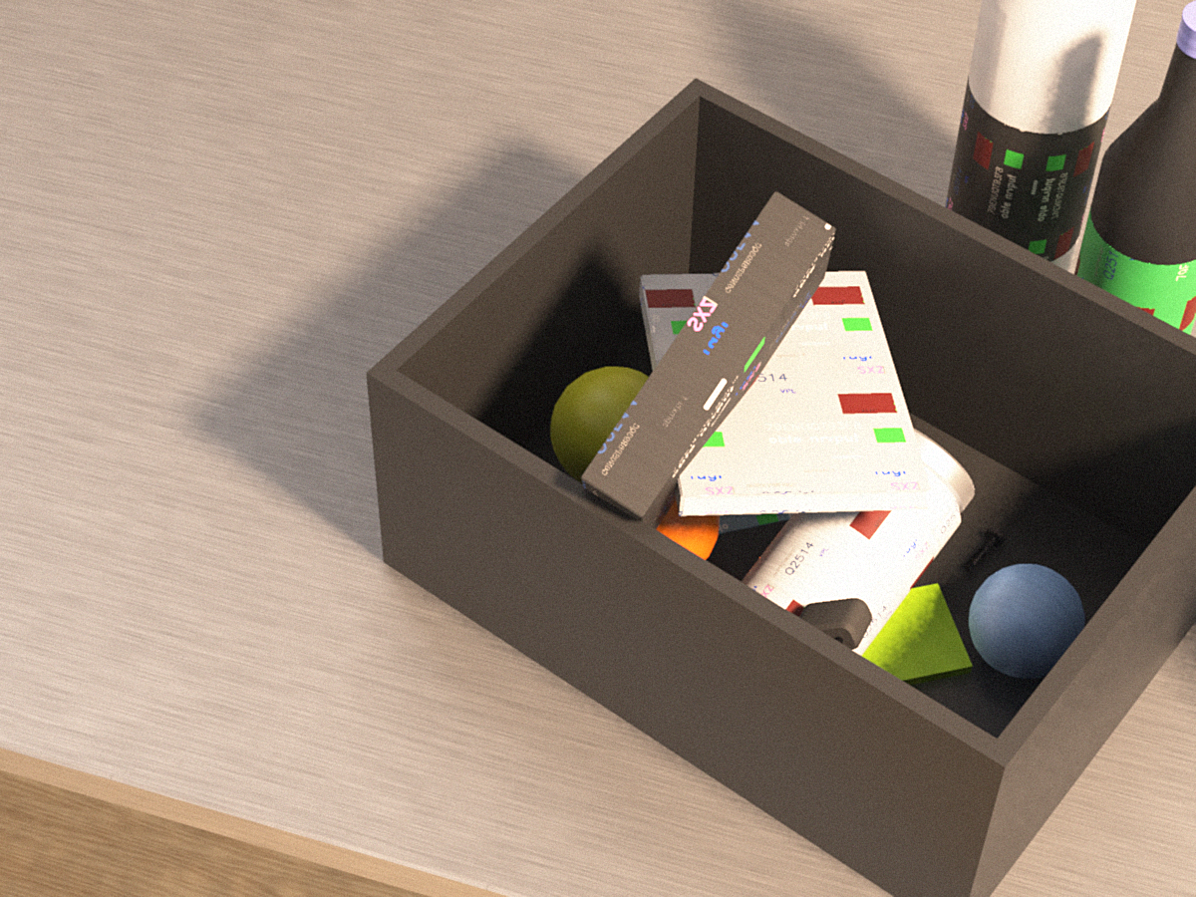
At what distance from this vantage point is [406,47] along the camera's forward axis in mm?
1701

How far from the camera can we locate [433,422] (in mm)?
1267

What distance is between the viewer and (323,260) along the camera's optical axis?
1566mm

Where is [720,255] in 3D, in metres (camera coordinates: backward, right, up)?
(-1.507, 0.077, 0.122)

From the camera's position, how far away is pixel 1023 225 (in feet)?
4.881

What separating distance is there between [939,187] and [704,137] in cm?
24.2

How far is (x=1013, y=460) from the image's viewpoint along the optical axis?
4.762ft

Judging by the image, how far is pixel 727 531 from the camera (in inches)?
56.06

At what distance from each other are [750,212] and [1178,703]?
15.27 inches

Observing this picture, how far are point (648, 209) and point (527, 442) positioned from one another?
0.160m

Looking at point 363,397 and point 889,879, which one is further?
point 363,397

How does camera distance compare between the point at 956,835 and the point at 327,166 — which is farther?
the point at 327,166

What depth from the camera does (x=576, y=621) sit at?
1.305 meters

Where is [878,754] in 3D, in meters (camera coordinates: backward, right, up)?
(-1.193, 0.140, -0.153)

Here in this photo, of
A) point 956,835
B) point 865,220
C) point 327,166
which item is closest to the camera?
point 956,835

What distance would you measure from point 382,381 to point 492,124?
0.423m

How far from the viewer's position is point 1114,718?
1323 mm
